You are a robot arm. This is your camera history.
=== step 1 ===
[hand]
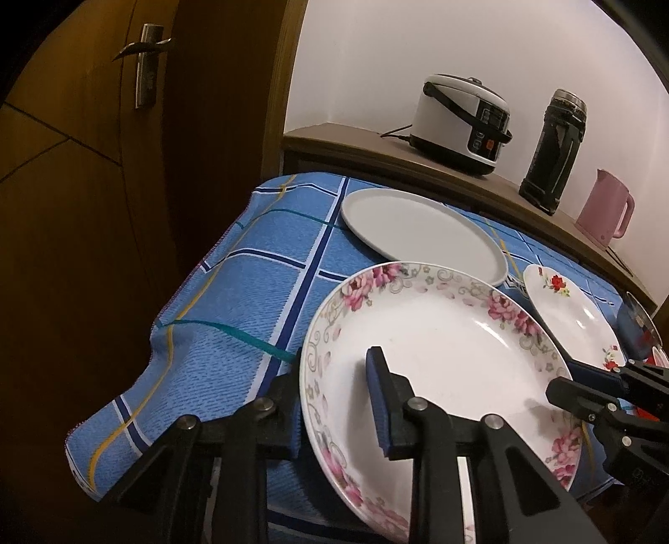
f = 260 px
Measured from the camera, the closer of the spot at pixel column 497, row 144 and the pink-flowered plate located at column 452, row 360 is the pink-flowered plate located at column 452, row 360.
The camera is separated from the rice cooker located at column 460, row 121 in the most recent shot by 37.0 cm.
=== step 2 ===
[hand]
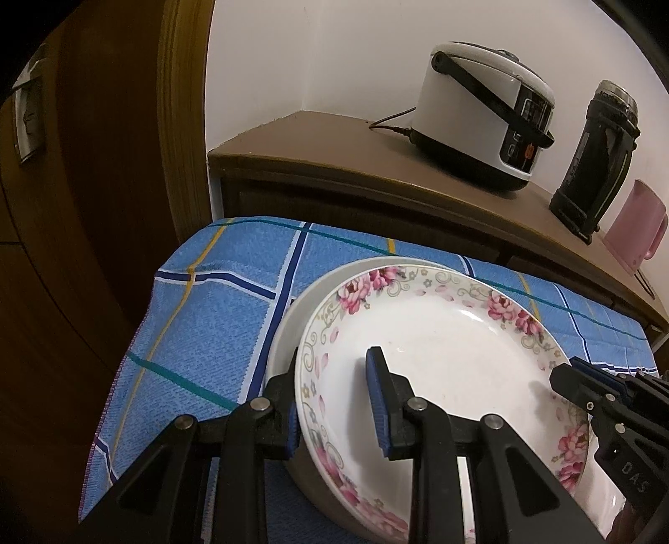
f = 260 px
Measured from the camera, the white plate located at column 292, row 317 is 14.6 cm away.
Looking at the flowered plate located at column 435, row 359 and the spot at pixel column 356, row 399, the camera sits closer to the spot at pixel column 356, row 399.
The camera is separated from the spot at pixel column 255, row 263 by 18.2 cm.
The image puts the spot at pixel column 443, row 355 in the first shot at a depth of 14.5 cm.
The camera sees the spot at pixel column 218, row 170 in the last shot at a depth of 24.4 cm.
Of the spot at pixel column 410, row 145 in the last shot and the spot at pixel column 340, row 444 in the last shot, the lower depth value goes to the spot at pixel column 340, row 444 in the last shot.
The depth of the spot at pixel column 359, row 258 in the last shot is 20.8 cm.
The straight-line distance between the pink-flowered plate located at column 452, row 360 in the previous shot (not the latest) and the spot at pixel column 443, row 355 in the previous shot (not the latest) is 0.7 cm.
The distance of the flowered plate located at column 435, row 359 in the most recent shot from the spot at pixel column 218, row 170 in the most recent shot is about 27.9 cm.
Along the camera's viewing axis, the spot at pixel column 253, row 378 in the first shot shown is 11.1 cm out.
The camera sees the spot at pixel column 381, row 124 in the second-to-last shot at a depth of 67.0 cm.
